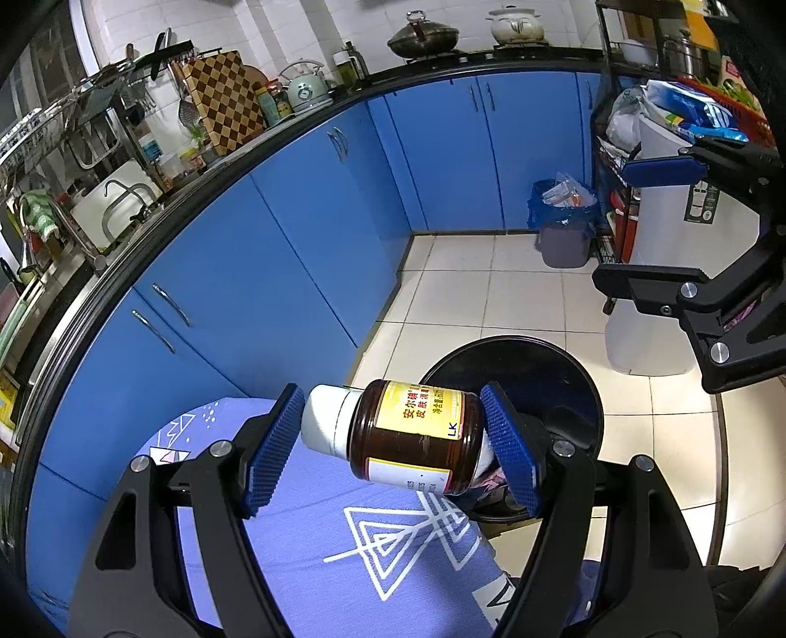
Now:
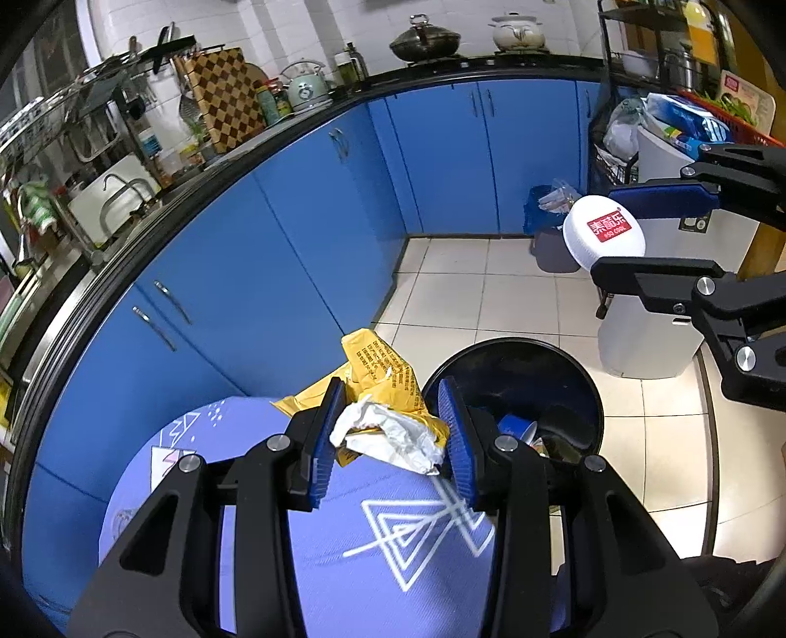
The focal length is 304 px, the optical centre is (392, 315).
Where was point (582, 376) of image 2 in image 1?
[581, 375]
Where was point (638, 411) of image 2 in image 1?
[646, 409]
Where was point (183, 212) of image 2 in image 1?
[181, 215]
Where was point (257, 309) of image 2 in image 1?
[257, 310]
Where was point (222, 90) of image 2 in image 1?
[220, 93]
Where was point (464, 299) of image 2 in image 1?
[469, 296]
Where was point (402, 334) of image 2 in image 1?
[407, 333]
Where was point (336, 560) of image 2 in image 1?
[317, 565]
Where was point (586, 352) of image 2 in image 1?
[593, 349]
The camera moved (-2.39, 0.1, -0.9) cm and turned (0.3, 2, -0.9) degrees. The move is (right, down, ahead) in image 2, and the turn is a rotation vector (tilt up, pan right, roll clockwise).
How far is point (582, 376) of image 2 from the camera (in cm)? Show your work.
Same point in image 1: (581, 375)
Lens distortion: too large to triangulate
Estimated depth ≈ 30.0 cm
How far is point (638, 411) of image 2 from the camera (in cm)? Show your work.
Same point in image 1: (646, 409)
Lens distortion: too large to triangulate
Estimated depth ≈ 65.4 cm
